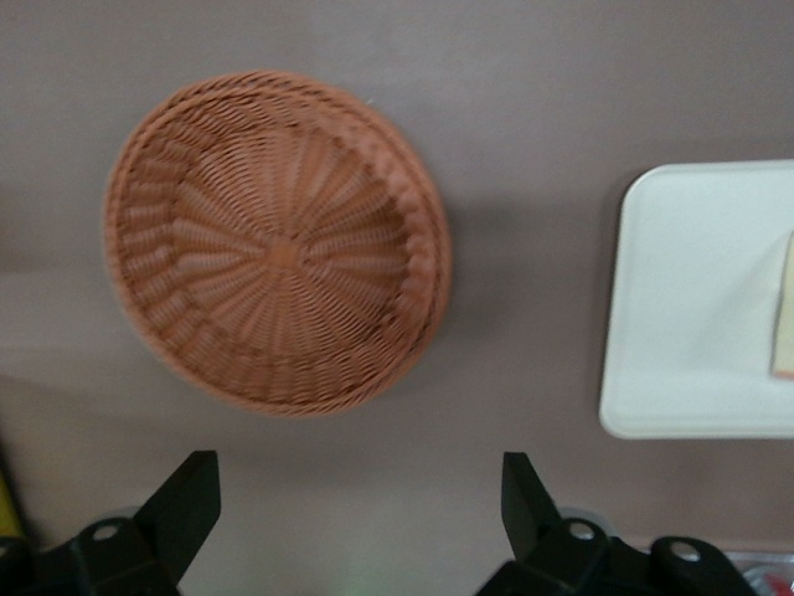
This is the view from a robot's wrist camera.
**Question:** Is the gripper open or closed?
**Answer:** The gripper is open, with its two jaws spread apart.

**Question:** how far in front of the tool tip is the tray at (695, 298), along the approach
[cm]
**Answer:** About 28.1 centimeters.

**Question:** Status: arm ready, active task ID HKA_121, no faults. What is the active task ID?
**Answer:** The active task ID is HKA_121.

**Question:** Which direction, left or right, aligns the end effector with the tray at (695, 298)?
**Answer:** Right.

**Question:** How would you describe where the basket at (281, 241) is, relative to the fingers, on all three gripper axes? [cm]
**Answer:** 9.5 centimeters left / 6.3 centimeters up / 29.1 centimeters forward.

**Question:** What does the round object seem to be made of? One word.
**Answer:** Wicker

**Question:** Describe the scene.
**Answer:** A round, orange-brown woven basket sits empty on a plain grey-brown surface. To its right is a pale, rounded-corner tray, partly out of view, with a light yellowish item on it. Two black gripper jaws reach in from the bottom edge.

